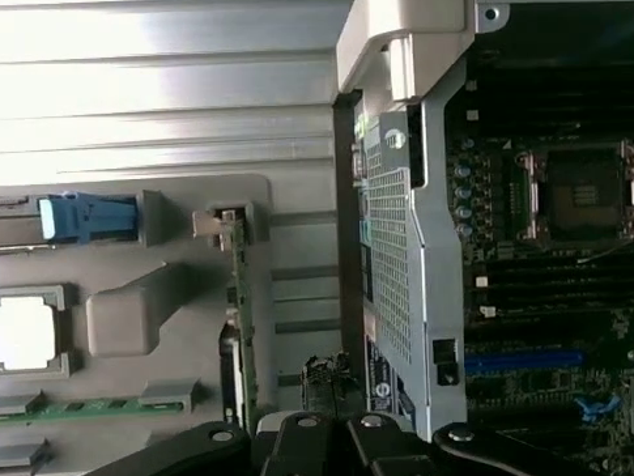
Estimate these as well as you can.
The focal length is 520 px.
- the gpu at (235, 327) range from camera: 29.5 centimeters
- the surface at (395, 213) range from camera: 25.9 centimeters
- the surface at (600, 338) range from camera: 38.1 centimeters
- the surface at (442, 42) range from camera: 21.1 centimeters
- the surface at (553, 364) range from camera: 37.5 centimeters
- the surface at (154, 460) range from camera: 9.1 centimeters
